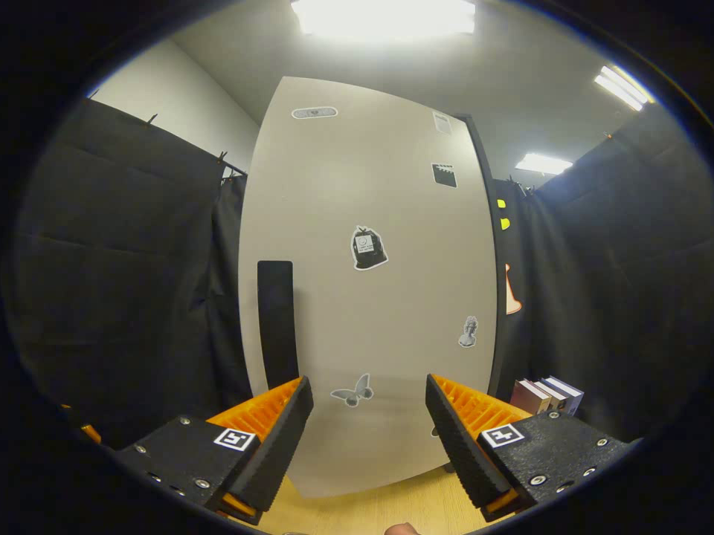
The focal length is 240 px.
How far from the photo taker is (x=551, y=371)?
0.24m

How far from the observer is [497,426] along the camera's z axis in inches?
2.54

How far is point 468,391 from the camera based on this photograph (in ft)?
0.31

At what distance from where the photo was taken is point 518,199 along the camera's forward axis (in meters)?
0.38

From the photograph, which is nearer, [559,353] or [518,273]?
[559,353]

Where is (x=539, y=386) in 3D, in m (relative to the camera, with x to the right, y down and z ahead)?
(0.158, 0.118, 0.136)

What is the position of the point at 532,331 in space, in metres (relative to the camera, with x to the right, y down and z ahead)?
(0.289, 0.118, 0.302)

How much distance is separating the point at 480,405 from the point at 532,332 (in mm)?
323

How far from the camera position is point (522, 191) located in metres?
0.38

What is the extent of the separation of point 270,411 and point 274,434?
0.02 m

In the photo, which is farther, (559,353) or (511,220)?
(511,220)

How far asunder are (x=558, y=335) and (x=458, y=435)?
33.1 cm

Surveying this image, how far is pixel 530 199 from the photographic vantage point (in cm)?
36.3

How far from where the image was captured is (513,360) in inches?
11.61

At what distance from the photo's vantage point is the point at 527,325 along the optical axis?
30.7cm

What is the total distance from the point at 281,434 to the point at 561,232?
1.476 ft

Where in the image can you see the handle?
(277, 319)
